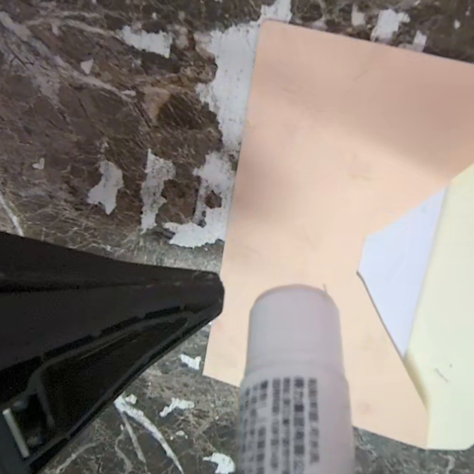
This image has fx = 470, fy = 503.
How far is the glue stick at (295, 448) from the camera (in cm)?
9.2
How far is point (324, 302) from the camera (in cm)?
11.5
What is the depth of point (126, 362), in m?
0.157
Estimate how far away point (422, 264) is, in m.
0.203
